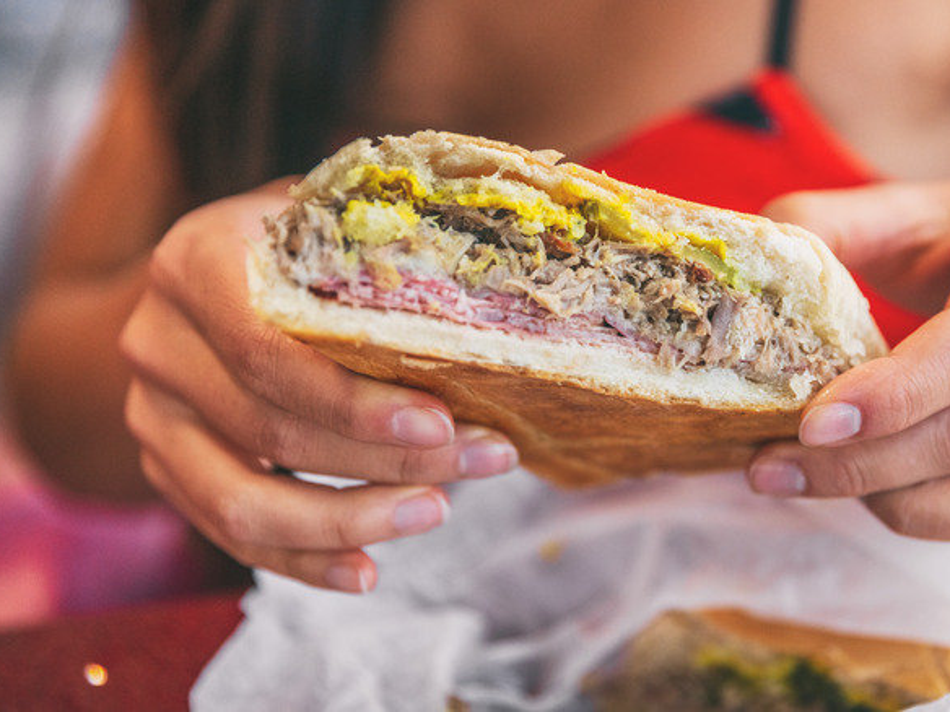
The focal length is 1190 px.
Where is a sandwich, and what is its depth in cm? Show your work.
Location: (562, 303)
Endpoints: (259, 239), (884, 351)
Size in the image = √((884 - 259)² + (351 - 239)²) = 635 px
True size ≈ 14.5 cm
Depth = focal length · true size / size in the image = 1190 · 14.5 / 635 = 27.2 cm
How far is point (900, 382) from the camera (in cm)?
27.1
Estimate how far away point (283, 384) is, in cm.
28.9
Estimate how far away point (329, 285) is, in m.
0.260
